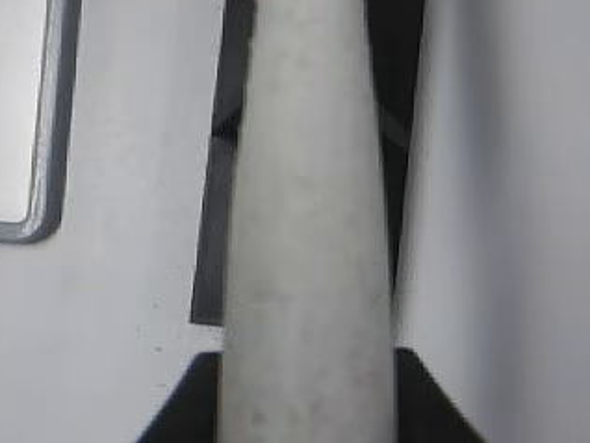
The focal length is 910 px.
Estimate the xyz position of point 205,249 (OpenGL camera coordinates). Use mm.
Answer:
(-35, -11, -359)

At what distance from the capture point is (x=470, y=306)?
1.170 feet

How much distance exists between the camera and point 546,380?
0.354 m

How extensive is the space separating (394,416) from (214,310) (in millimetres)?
266

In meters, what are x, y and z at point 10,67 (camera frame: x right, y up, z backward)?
(-0.112, 0.061, -0.363)

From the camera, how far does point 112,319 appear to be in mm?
363

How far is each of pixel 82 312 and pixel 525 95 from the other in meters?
0.195

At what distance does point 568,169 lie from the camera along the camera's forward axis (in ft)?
1.169

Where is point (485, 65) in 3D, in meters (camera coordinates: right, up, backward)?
(0.075, 0.062, -0.359)

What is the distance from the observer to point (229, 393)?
0.090 m

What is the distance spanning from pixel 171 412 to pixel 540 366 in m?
0.281

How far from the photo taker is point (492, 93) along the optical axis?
359 millimetres

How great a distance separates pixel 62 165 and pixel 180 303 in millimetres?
72

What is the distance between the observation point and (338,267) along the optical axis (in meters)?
0.091

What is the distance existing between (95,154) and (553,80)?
18.4cm

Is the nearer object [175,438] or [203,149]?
[175,438]

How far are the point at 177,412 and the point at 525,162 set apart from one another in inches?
11.09

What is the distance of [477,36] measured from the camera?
36.0 cm

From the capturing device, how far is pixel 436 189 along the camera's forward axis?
0.358 metres

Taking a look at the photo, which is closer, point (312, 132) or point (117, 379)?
point (312, 132)
